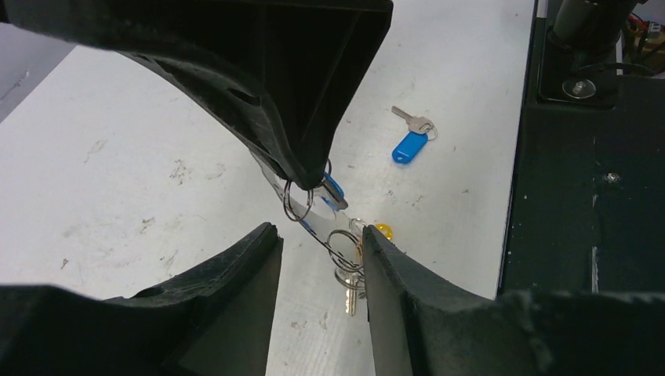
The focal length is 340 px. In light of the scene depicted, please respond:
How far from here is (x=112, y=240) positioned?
365 mm

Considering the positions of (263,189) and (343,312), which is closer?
(343,312)

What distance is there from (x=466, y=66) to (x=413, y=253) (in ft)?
0.804

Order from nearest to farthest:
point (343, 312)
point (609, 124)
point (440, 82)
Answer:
point (343, 312)
point (609, 124)
point (440, 82)

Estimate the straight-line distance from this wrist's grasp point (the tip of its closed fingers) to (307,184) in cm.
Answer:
2.2

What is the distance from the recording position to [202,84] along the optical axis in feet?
0.310

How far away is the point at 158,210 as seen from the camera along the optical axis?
1.227 ft

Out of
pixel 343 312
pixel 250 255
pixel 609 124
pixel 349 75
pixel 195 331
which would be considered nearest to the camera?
pixel 195 331

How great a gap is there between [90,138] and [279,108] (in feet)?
1.568

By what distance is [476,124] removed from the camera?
1.176 feet

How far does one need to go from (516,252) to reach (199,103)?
0.280m

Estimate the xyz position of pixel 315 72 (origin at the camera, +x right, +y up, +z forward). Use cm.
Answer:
(-0.5, 3.9, 11.1)

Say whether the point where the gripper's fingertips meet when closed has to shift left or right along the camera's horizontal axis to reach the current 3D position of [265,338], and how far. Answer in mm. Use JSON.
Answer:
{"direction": "left", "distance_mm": 17}

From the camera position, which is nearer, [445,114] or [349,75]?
[349,75]

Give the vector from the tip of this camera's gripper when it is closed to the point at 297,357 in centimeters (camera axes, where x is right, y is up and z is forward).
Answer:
(-2.2, -11.8, 12.6)

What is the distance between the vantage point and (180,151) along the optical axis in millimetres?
412

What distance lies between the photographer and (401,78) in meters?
0.410

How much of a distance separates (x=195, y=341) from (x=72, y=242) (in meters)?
0.409

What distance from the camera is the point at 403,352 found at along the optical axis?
57 millimetres

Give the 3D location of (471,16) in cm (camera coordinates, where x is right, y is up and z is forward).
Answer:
(18.6, 23.2, 44.4)

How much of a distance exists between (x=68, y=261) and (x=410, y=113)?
0.407 metres

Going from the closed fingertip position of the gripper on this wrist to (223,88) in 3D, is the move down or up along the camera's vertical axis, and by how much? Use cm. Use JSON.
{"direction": "up", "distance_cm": 4.5}

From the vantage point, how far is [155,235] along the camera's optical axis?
35.8 centimetres

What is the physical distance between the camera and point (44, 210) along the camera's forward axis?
1.325 ft

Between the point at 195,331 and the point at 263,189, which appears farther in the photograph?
the point at 263,189

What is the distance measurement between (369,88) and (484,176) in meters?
0.172

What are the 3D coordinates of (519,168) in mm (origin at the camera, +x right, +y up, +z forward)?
(182, 23, 325)
